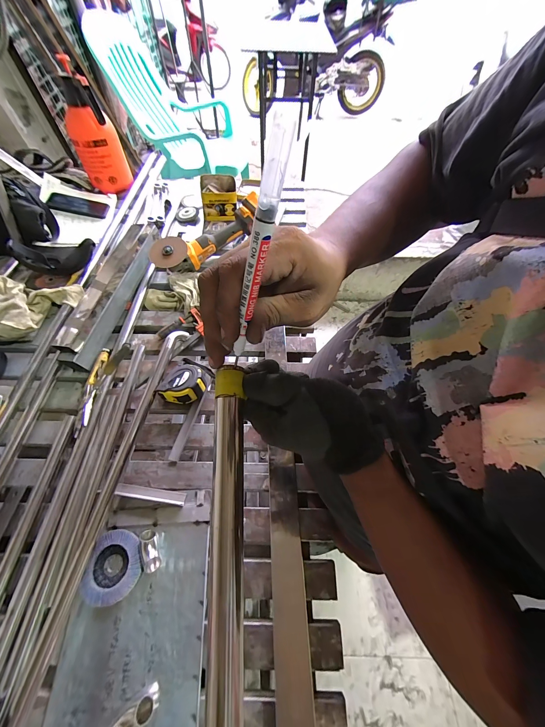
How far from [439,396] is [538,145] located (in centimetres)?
18.3

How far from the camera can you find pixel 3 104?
0.918 m

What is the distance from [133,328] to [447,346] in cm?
68.1

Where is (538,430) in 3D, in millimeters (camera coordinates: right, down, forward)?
(168, 42, 165)

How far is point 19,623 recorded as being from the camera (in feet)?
1.200

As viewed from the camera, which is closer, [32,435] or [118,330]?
[32,435]

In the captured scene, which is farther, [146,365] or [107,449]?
[146,365]

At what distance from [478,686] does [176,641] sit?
1.247ft

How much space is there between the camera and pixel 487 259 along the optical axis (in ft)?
0.633

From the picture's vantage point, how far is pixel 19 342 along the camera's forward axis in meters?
0.626

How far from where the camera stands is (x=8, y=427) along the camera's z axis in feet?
1.734

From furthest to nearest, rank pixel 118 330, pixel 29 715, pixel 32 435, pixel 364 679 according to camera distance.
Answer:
pixel 364 679
pixel 118 330
pixel 32 435
pixel 29 715

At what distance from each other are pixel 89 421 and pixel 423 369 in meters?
0.568

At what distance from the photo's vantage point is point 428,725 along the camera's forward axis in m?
0.914

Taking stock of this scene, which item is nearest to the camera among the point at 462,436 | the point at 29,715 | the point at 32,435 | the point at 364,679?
the point at 462,436

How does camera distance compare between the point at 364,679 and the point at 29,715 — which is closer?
the point at 29,715

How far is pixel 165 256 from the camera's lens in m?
0.683

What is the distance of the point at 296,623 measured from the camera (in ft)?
1.293

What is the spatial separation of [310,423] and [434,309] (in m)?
0.147

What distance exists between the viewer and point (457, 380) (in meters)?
0.227

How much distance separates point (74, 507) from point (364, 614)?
1.213 meters

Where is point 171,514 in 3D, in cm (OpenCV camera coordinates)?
(-17.6, 26.4, 45.6)

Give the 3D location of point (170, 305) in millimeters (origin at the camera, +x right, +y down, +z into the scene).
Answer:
(-277, -158, 714)
